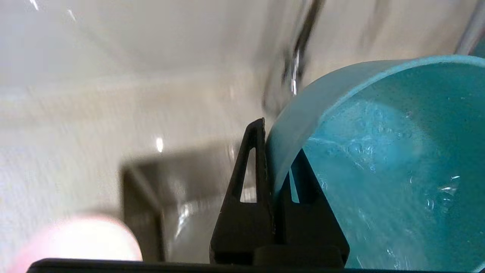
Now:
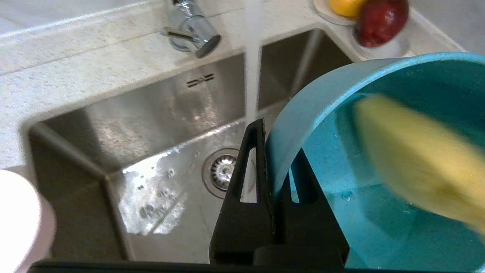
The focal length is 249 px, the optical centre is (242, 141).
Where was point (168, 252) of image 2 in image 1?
out of view
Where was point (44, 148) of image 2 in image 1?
[132, 189]
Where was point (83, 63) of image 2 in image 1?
[182, 113]
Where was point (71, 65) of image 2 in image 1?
[172, 114]
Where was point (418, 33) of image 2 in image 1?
out of view
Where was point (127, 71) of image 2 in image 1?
[219, 129]
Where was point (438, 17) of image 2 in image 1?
out of view
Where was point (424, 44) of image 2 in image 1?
out of view
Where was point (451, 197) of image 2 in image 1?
out of view
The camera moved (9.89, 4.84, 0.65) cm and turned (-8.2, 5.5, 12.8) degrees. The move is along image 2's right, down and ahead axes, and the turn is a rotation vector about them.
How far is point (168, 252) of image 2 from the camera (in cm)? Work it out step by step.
Same point in image 1: out of view, so can't triangulate
Depth ≈ 45.7 cm
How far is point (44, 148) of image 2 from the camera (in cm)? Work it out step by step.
Same point in image 1: (132, 189)
Lens distortion: small
Corrected for the turn = (132, 189) rotated by (8.2, -5.5, -12.8) degrees = (115, 181)
Shift in x = 115 - 44 = 71 px
Pixels from centre = 115 - 242 = -127 px
Depth = (focal length * move right - pixels from centre * move ahead) / shift = (249 * 9.89 - (-127) * 0.65) / 71 = (2462.61 - (-82.55)) / 71 = 2545.16 / 71 = 35.8 cm
